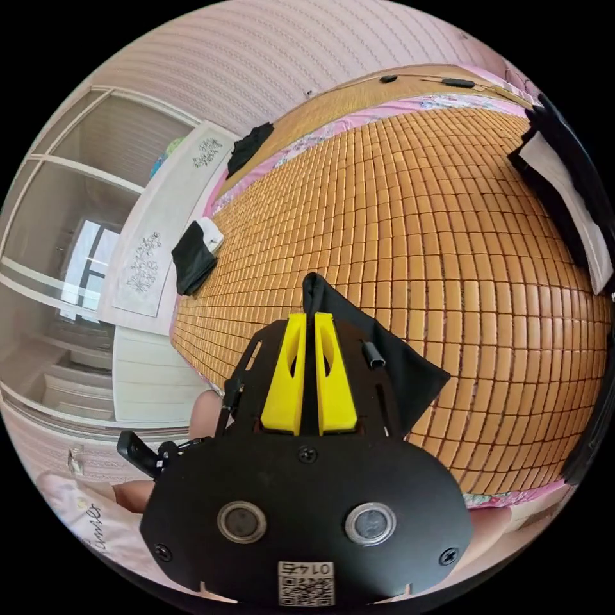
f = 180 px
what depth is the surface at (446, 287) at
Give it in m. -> 0.156 meters
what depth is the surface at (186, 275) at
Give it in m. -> 0.520 meters
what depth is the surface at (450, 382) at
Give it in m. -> 0.137 meters
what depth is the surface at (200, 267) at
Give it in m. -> 0.512 meters
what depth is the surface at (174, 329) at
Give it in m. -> 0.749 meters
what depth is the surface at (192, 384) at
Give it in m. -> 1.051 meters
